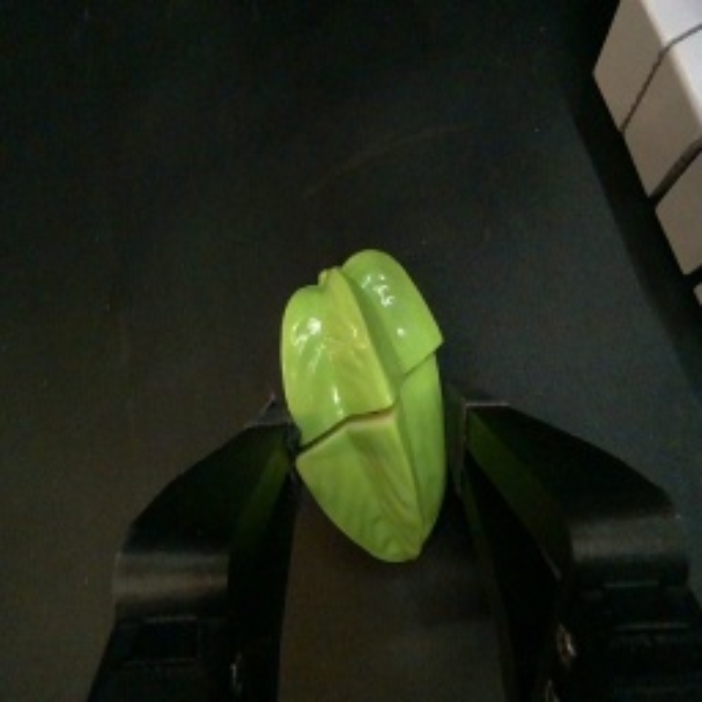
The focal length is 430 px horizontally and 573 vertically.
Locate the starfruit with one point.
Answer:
[366, 398]

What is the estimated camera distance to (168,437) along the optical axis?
16.1 cm

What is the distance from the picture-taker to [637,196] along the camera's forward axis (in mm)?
136

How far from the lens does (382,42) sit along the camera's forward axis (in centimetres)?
16.8

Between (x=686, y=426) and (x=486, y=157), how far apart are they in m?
0.087

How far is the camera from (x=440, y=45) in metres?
0.162

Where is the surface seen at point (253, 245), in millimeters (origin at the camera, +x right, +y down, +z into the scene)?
(-37, -31, 165)

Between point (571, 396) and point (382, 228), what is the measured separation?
0.075 metres

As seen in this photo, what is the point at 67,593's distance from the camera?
15.9 centimetres

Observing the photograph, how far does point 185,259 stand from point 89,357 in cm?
5.1

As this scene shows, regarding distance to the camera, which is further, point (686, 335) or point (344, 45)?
point (344, 45)

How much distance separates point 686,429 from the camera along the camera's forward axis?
12.2cm

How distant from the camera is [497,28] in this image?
6.20 inches

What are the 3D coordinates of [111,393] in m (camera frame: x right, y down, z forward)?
(-0.095, 0.012, 0.170)

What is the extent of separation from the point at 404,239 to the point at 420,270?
10 mm

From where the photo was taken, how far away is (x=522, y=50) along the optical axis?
15.4cm
